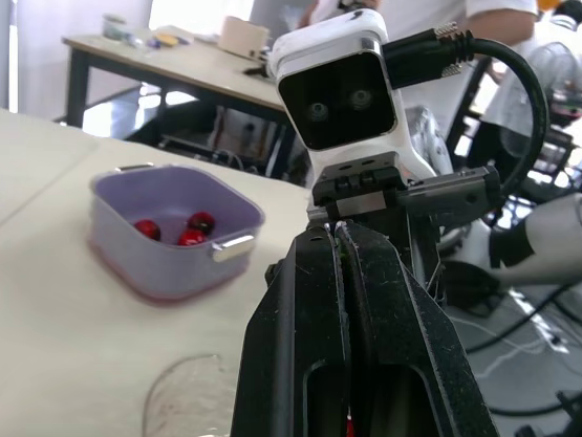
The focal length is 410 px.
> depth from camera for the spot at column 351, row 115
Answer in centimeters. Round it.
around 16 centimeters
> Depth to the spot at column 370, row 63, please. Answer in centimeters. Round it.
around 15 centimeters
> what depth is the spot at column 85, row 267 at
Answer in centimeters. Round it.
around 40 centimeters
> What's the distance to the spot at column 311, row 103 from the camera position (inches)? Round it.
around 6 inches
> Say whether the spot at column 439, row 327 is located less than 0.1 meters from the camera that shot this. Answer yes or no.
yes
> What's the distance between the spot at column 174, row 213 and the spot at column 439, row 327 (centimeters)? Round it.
around 47 centimeters
